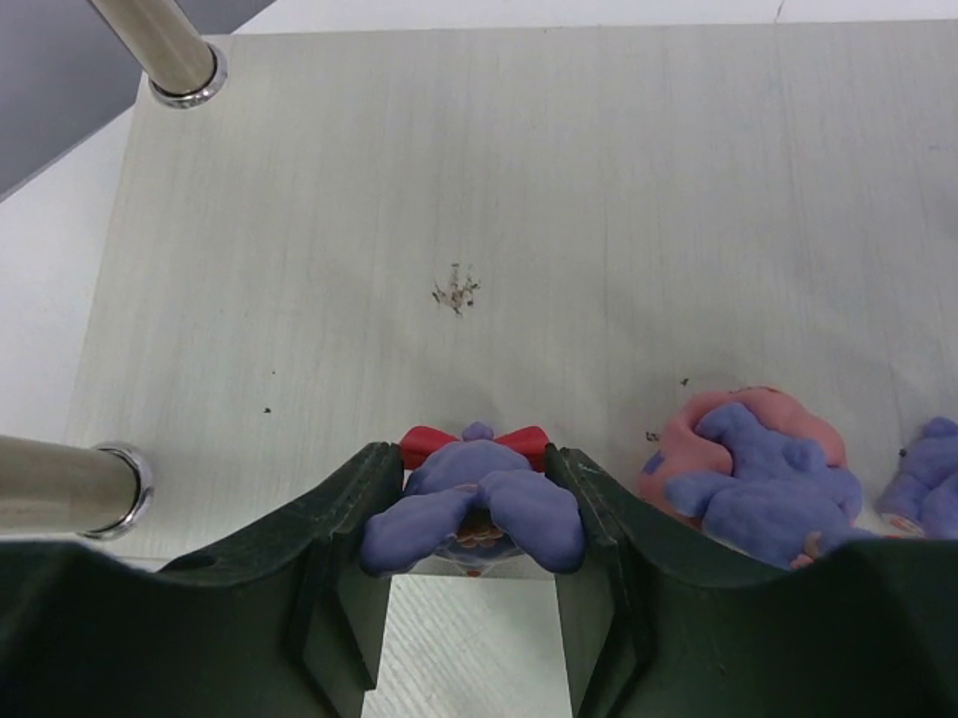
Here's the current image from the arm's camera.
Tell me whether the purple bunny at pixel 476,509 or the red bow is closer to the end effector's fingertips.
Closest is the red bow.
